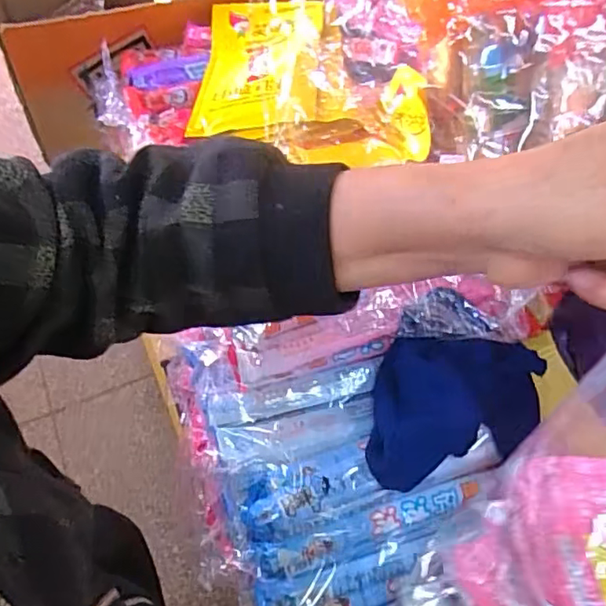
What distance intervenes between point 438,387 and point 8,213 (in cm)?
36.9

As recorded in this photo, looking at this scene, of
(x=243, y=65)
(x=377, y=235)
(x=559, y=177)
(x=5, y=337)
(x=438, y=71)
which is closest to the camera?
(x=559, y=177)

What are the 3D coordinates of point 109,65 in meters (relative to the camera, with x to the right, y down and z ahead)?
(-0.245, -0.301, 0.720)

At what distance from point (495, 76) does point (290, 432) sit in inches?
14.80

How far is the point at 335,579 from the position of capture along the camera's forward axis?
18.28 inches

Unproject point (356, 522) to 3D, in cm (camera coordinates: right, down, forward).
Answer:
(4.5, 18.5, 48.0)

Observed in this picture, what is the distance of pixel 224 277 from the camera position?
0.299 meters

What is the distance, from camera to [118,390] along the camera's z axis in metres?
1.559

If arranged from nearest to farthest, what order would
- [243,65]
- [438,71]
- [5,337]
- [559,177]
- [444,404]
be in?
[559,177], [5,337], [444,404], [438,71], [243,65]

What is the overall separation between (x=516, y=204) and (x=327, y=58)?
1.217 ft

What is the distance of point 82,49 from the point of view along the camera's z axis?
28.51 inches

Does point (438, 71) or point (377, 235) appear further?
point (438, 71)

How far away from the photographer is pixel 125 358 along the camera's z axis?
1.585m

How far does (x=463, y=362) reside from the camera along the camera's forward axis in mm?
512

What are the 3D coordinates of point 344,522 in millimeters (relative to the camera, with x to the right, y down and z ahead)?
(34, 183, 474)

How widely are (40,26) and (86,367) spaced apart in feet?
3.512

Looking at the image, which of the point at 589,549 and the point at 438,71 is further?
the point at 438,71

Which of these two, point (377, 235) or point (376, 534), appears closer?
point (377, 235)

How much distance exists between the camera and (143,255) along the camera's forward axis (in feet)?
0.984

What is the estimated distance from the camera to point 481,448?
0.502 m

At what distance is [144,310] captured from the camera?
313 mm

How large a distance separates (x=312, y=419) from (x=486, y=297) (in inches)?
8.24

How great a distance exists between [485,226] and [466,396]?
0.304 m
